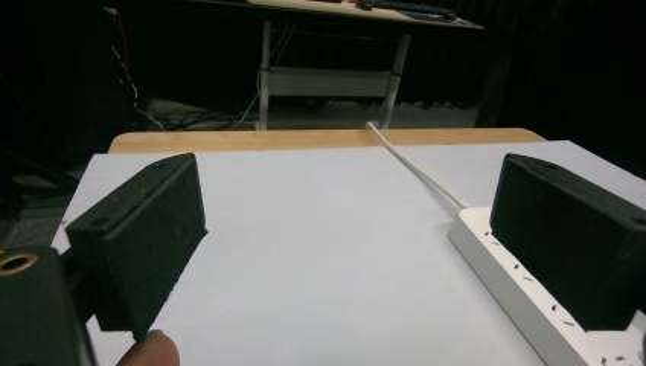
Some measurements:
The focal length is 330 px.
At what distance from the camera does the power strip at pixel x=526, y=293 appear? Around 27.1 cm.
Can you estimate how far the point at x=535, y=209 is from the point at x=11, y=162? Around 162.8 cm.
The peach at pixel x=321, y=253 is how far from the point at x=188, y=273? I don't see a peach.
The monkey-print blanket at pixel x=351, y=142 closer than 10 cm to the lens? There isn't a monkey-print blanket in this view.
